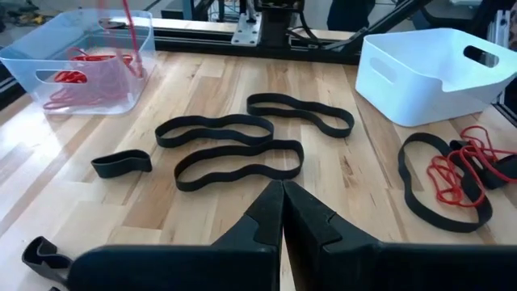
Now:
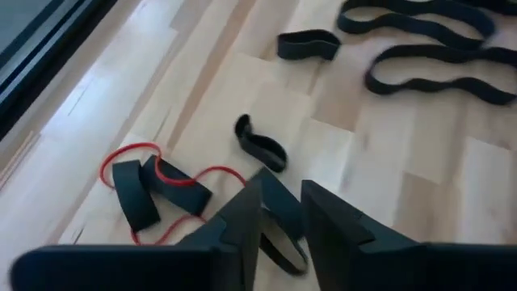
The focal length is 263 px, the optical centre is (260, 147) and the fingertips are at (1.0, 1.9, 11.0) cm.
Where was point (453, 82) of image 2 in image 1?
[240, 170]
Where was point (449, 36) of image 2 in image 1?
[242, 137]
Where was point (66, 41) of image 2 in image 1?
out of view
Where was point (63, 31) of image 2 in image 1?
out of view
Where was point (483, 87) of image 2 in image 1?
[266, 169]
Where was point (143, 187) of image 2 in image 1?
out of view
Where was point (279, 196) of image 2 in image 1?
out of view
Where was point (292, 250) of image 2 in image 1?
out of view
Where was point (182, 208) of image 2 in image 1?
out of view
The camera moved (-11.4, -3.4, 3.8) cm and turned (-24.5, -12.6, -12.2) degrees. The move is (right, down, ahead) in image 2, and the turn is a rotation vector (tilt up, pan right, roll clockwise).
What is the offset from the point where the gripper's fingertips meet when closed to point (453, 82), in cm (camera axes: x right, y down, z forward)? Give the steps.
Same point in image 1: (240, 170)
Lens distortion: small
Corrected for the turn = (240, 170) rotated by (24.5, 12.6, 12.2) degrees = (307, 55)
Shift in x = 307 − 453 = -146 px
Pixels from centre = 307 − 260 = 47 px
Depth = (focal length × move right − pixels from centre × move ahead) ÷ shift = (263 × (-11.4) − 47 × 3.8) ÷ (-146) = (-2998.2 − 178.6) ÷ (-146) = -3176.8 ÷ (-146) = 21.8 cm
Right of the camera ≈ 16.3 cm
Down from the camera ≈ -5.5 cm
From the fingertips = (right, down, depth) − fingertips = (16.3, -5.5, 21.8) − (1.0, 1.9, 11.0) = (15.3, -7.4, 10.8) cm
Between the fingers? no
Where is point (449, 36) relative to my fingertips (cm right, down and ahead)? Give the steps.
Same point in image 1: (242, 137)
Lens distortion: small
Corrected for the turn = (242, 137) rotated by (24.5, 12.6, 12.2) degrees = (318, 17)
Shift in x = 318 − 449 = -131 px
Pixels from centre = 318 − 260 = 58 px
Depth = (focal length × move right − pixels from centre × move ahead) ÷ shift = (263 × (-11.4) − 58 × 3.8) ÷ (-131) = (-2998.2 − 220.4) ÷ (-131) = -3218.6 ÷ (-131) = 24.6 cm
Right of the camera ≈ 18.0 cm
Down from the camera ≈ -10.5 cm
From the fingertips = (right, down, depth) − fingertips = (18.0, -10.5, 24.6) − (1.0, 1.9, 11.0) = (17.0, -12.4, 13.6) cm
Between the fingers? no
